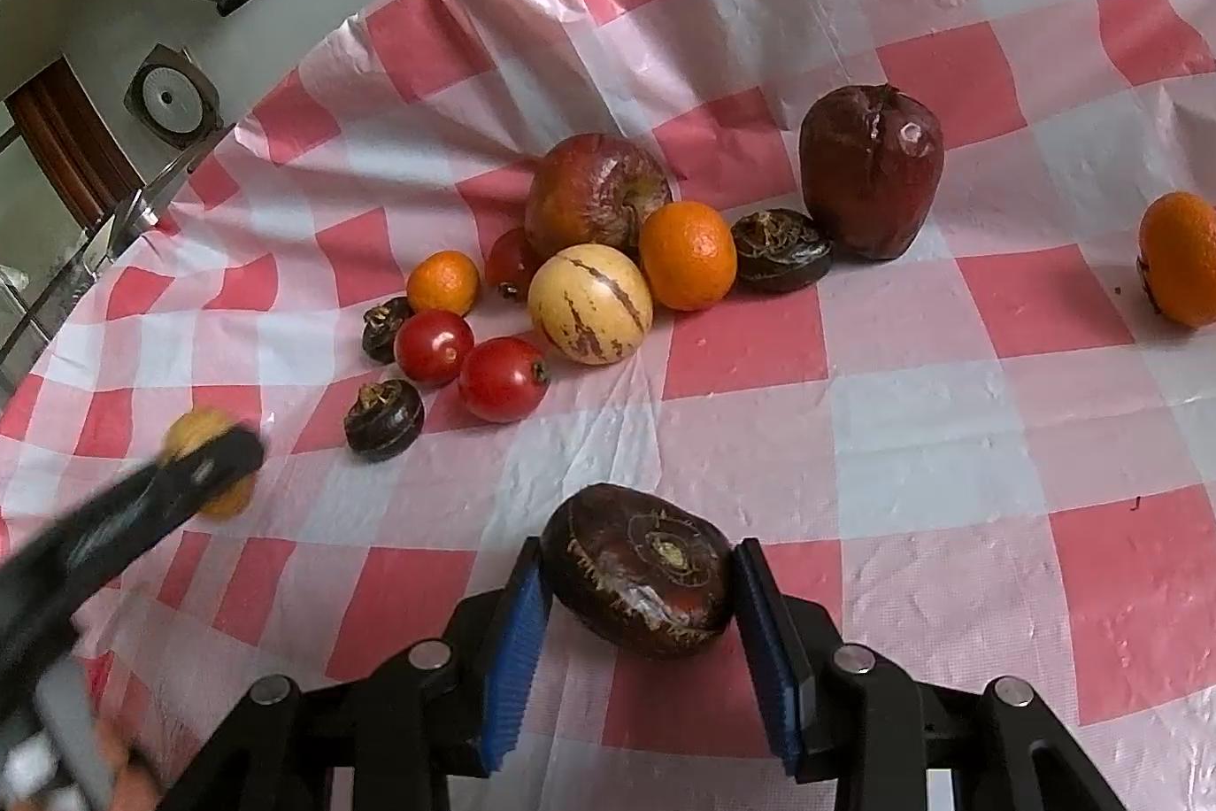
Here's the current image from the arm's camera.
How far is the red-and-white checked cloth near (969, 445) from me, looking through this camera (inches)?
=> The camera is 5.2 in from the red-and-white checked cloth near (969, 445).
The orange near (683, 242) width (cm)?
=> Approximately 3.5 cm.
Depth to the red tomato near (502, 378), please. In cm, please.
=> I'd say 19.2 cm.
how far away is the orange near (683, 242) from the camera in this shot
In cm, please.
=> It's 18.6 cm away.
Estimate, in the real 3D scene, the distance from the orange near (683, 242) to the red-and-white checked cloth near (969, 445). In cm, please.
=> Around 11.7 cm.
